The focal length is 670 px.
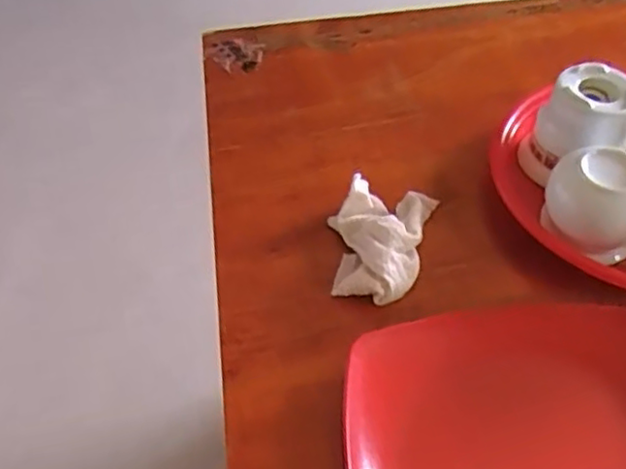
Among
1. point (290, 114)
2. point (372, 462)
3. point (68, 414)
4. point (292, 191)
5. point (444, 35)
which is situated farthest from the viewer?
point (68, 414)

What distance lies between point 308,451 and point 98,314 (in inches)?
30.08

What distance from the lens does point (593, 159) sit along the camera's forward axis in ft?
1.515

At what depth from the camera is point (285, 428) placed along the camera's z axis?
413mm

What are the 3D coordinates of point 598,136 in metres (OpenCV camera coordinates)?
(0.214, -0.074, 0.498)

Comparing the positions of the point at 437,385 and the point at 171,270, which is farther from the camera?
the point at 171,270

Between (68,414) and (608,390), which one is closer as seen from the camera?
(608,390)

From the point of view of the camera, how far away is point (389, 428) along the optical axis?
1.300 feet

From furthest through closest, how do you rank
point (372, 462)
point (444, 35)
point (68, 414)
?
point (68, 414)
point (444, 35)
point (372, 462)

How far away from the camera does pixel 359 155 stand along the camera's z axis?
1.889 feet

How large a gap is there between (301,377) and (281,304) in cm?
5.9

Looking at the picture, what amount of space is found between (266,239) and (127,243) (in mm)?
668

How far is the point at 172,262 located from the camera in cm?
110.8

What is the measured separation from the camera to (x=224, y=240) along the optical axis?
51.1 centimetres

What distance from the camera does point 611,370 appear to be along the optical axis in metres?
0.408

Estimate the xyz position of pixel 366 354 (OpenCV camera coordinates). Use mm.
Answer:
(33, 74, 421)

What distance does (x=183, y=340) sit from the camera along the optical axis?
1.030 metres

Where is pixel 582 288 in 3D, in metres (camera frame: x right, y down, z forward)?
(0.190, 0.038, 0.471)

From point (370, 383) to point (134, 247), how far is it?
0.790m

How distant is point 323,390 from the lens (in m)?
0.428

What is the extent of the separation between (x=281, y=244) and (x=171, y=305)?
605mm

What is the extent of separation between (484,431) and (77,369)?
0.803 metres

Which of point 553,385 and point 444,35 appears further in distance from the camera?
point 444,35
